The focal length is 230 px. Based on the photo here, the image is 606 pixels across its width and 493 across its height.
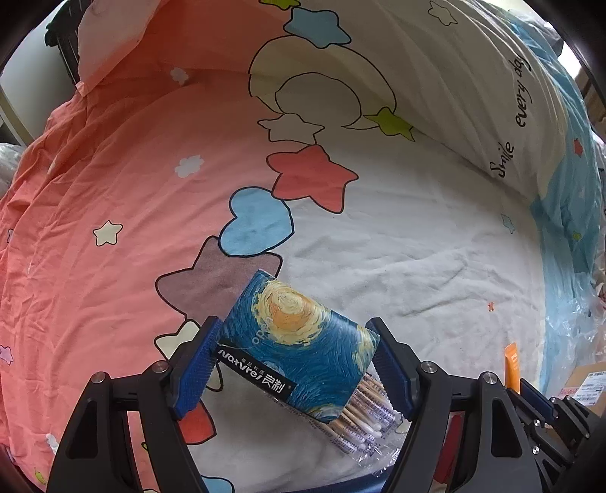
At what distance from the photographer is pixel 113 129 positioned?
0.19m

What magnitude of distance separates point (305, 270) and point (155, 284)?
0.383 ft

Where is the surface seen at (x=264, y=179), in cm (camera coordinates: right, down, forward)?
(-2.6, -7.0, 19.6)

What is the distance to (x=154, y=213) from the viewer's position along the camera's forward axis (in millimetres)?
175

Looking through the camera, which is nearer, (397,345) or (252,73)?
(397,345)

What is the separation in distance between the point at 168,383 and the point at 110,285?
0.457 feet

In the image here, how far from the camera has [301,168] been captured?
20.4 cm

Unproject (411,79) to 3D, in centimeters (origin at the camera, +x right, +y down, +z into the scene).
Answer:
(12.7, -19.4, 17.2)

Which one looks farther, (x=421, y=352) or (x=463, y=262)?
(x=463, y=262)

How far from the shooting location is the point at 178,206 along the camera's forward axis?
0.18 metres

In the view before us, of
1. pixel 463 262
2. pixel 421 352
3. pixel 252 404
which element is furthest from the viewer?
pixel 463 262

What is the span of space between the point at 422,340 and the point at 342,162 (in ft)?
0.58

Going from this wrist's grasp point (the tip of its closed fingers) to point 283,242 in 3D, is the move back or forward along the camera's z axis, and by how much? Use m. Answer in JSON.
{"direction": "forward", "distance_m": 0.048}

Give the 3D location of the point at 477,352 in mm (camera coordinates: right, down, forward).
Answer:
(176, 90, 160)

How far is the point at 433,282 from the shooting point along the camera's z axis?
0.585 ft

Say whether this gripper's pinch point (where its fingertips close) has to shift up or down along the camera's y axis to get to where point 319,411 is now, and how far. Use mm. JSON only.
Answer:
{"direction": "down", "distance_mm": 26}

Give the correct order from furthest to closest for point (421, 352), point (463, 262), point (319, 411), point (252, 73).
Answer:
1. point (252, 73)
2. point (463, 262)
3. point (421, 352)
4. point (319, 411)

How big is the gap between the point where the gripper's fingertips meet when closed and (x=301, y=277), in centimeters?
4.6

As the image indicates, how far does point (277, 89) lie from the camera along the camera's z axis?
23.7 cm

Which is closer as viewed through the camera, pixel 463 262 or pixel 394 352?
pixel 394 352

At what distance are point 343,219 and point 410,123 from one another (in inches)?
7.22

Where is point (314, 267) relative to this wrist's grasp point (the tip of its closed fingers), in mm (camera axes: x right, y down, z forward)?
(15, -29, 44)

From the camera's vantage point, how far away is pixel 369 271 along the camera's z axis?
0.18 metres

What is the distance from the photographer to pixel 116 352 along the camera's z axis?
0.442 ft

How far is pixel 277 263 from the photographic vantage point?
0.17 metres

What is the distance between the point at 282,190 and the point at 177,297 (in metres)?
0.12

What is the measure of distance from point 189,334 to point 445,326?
20.7 cm
